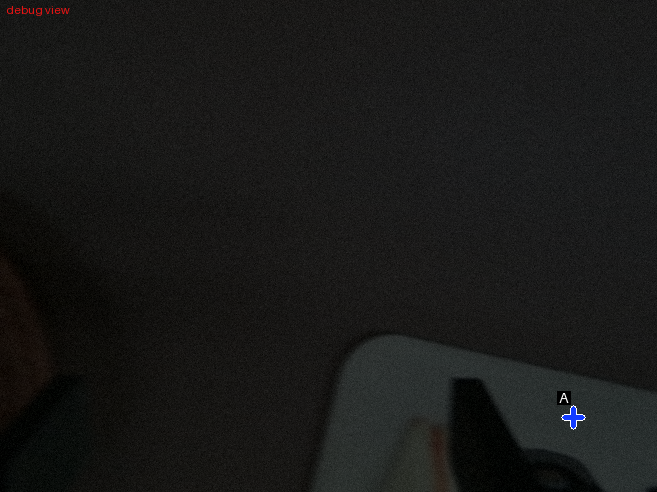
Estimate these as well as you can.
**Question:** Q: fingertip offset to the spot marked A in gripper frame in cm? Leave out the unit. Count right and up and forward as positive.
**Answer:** [18.7, -14.6, 23.6]

